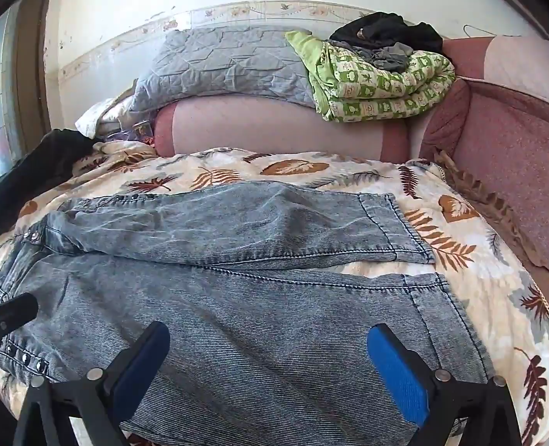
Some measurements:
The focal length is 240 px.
Q1. What's the depth of the spot at pixel (x=334, y=169) in this frame? In mm, please.
A1. Approx. 507 mm.

Q2. Find which of the spot at pixel (x=186, y=96) and the spot at pixel (x=381, y=239) lies farther from the camera.
A2. The spot at pixel (x=186, y=96).

Q3. Estimate depth: the spot at pixel (x=342, y=123). In mm, please.
A3. Approx. 595 mm.

Q4. which of the spot at pixel (x=392, y=351) and the spot at pixel (x=95, y=422) does the camera see from farther away
A4. The spot at pixel (x=392, y=351).

Q5. Does the gap between the lens and the spot at pixel (x=430, y=181) exceed 300 mm?
A5. Yes.

Q6. Calculate the distance from the spot at pixel (x=381, y=239) to the spot at pixel (x=186, y=96). In mm, please.
A6. Approx. 682 mm.

